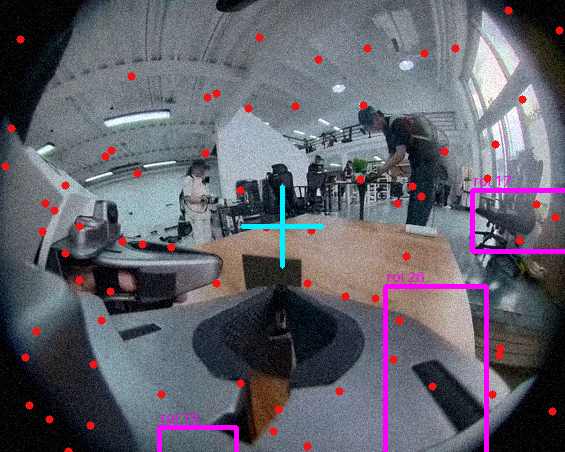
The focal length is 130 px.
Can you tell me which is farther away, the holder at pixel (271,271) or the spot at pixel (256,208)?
the spot at pixel (256,208)
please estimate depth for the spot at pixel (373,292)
0.26 metres
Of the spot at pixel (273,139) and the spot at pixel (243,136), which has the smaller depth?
the spot at pixel (243,136)
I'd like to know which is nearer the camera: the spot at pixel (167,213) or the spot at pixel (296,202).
the spot at pixel (296,202)
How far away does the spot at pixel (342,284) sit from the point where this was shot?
0.30 metres
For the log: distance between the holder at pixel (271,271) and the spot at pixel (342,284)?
0.23 metres
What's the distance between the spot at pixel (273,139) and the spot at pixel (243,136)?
1.17 metres
